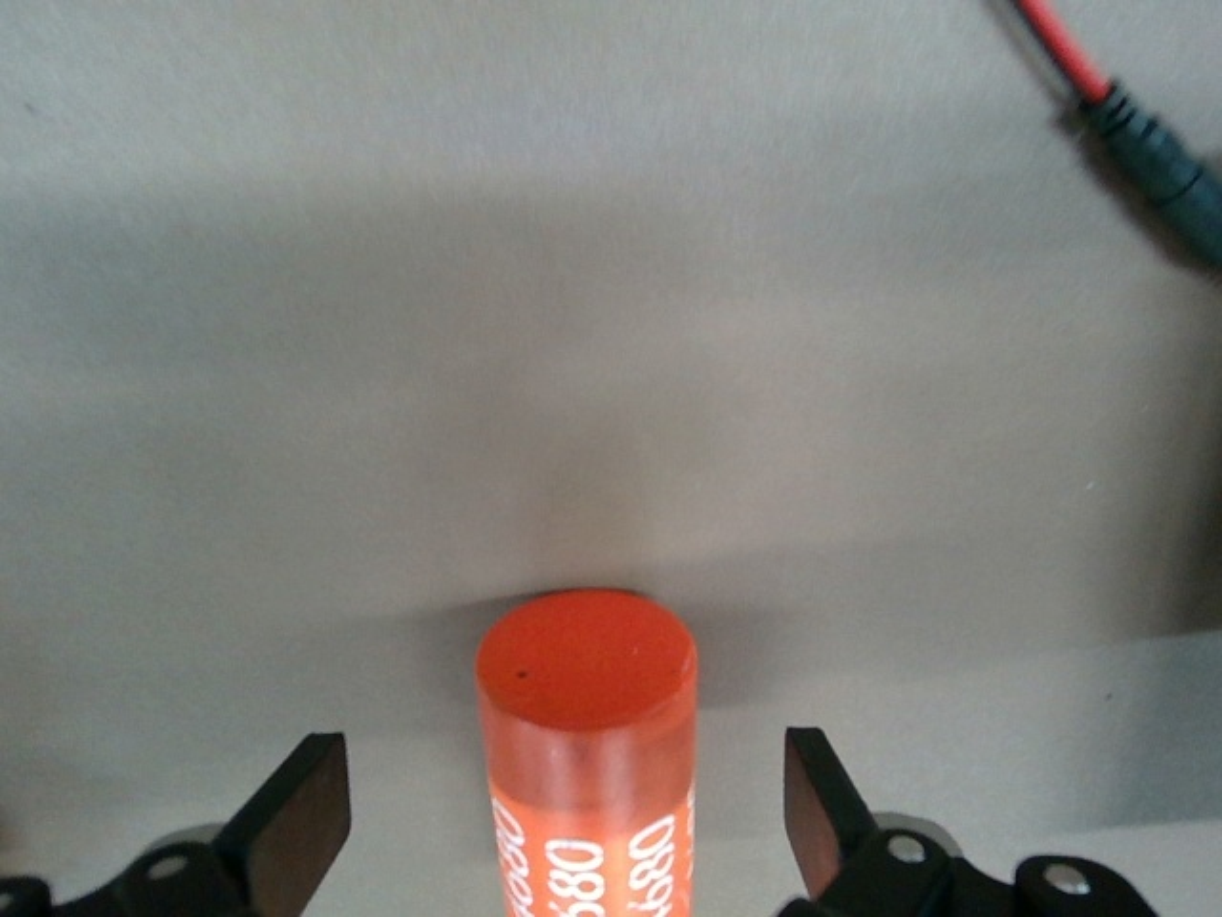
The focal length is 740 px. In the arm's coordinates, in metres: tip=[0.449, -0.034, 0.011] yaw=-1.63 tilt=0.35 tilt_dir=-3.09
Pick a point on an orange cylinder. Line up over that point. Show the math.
Orange cylinder: at (587, 736)
Where the gripper would land: (570, 746)
Error right in the image ≈ 0.004 m
Error up in the image ≈ 0.020 m
Image right, in the arm's axes = (cos(yaw), sin(yaw)) = (cos(-1.63), sin(-1.63)) = (-0.059, -0.998)
Image up, in the arm's axes = (-sin(yaw), cos(yaw)) = (0.998, -0.059)
Move = error right × image right + error up × image up = 0.004 × (-0.059, -0.998) + 0.020 × (0.998, -0.059) = (0.020, -0.005) m
New position = tip + move = (0.449, -0.034) + (0.020, -0.005) = (0.469, -0.039) m
Distance to move = √(0.020² + (-0.005)²) = 0.021 m
Already lined up (within 0.02 m)? 0.021 ≥ 0.02, so no
